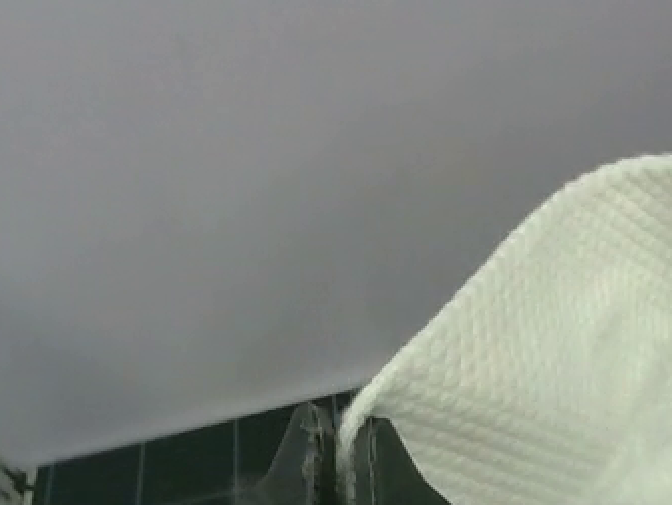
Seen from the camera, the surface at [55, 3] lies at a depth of 20.0in.
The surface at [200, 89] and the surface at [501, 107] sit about 8.6in from each other.
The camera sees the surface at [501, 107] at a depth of 23.3in.
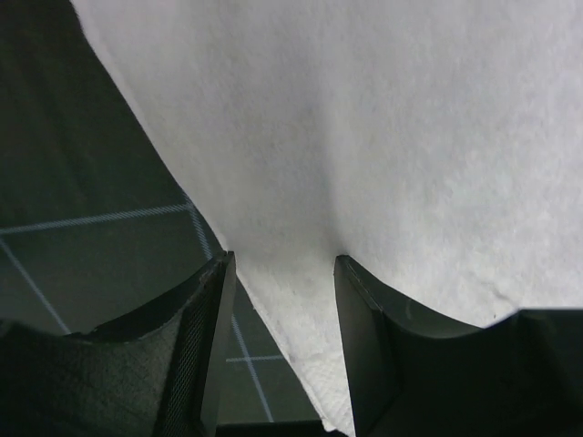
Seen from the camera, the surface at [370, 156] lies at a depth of 5.4in.
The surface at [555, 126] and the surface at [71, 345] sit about 6.1in from each other.
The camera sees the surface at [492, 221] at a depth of 5.8in.
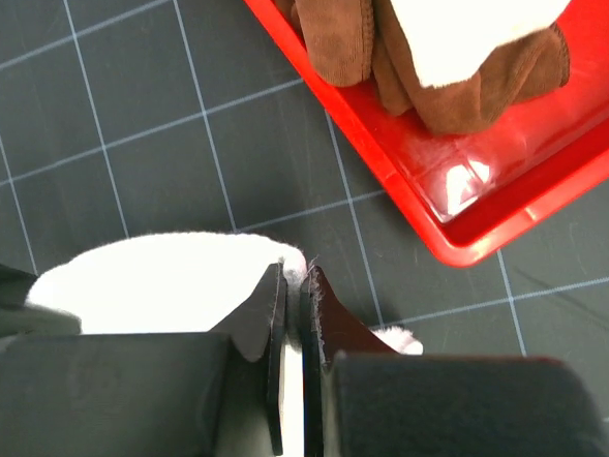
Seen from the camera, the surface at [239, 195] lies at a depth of 14.0in.
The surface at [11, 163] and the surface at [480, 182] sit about 17.1in from each other.
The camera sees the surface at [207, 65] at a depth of 13.9in.
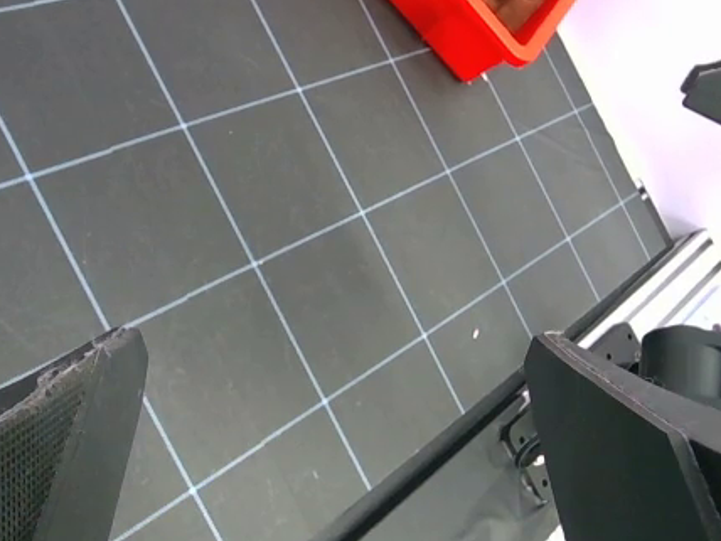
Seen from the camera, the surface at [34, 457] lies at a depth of 3.8in.
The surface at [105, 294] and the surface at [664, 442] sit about 14.7in from each other.
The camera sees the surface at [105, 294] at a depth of 15.9in.
